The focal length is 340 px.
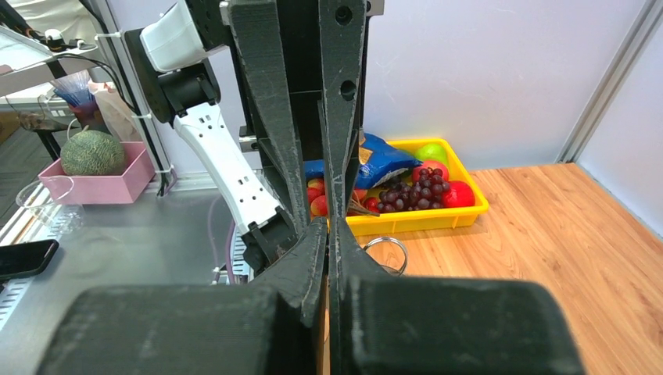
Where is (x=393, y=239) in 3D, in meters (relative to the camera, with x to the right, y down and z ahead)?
(0.123, 0.102, 0.632)

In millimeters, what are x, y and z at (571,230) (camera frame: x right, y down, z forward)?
(493, 92, 674)

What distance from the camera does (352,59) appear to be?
153 mm

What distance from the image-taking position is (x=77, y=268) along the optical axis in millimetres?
603

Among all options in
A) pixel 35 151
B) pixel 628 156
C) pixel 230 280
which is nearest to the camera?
pixel 230 280

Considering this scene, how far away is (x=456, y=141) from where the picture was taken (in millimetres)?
831

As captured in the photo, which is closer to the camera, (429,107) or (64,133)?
(429,107)

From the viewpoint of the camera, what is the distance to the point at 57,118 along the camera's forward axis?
1.10 m

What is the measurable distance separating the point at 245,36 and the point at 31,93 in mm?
1305

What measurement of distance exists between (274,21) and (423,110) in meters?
0.68

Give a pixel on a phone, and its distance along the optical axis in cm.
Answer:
[23, 254], 60.9 cm

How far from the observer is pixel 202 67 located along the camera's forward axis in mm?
477

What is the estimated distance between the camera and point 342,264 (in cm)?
9.1

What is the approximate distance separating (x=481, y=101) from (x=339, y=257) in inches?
30.89

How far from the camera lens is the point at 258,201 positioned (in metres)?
0.49

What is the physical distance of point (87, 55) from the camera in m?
0.57

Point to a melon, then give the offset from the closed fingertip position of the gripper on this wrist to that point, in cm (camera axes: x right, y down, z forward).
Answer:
(94, 156), offset (-47.9, -7.8, 54.0)

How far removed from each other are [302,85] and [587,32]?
0.80 m

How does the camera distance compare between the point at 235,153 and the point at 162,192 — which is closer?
the point at 235,153
